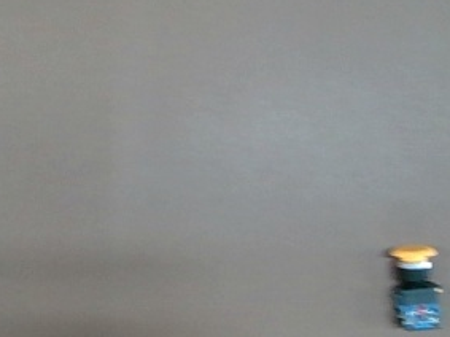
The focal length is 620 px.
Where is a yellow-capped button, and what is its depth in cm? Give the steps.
Position in the image: (412, 283)
Edges: (413, 247), (418, 330)
Apparent span = sqrt((418 - 413)^2 + (330 - 247)^2) = 83 px
Physical span: about 7.9 cm
Depth = focal length * physical span / apparent span = 620 * 7.9 / 83 = 59.0 cm
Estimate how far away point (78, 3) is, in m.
0.622
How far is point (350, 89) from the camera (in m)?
0.604
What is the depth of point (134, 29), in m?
0.619
